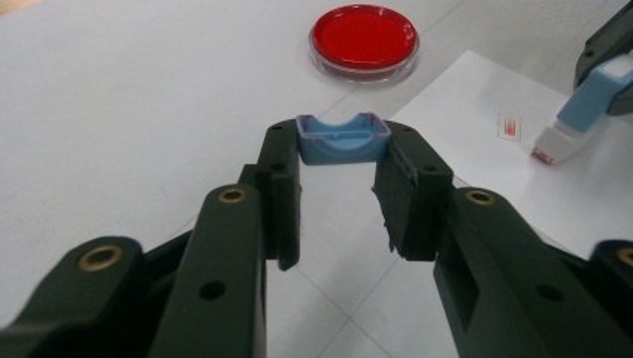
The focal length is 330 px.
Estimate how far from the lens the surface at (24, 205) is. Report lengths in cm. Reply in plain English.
The estimated depth of the surface at (24, 205) from the camera is 17.8 centimeters.
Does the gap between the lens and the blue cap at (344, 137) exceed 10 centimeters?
no
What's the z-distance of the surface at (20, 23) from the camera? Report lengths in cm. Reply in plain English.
From where the picture was taken, the surface at (20, 23) is about 28.1 centimeters away.
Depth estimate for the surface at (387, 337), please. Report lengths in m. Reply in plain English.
From where the picture was taken, the surface at (387, 337) is about 0.138 meters away.
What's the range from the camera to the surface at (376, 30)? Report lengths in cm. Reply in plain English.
The surface at (376, 30) is at a depth of 24.2 centimeters.
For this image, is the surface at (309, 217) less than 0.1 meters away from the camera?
no
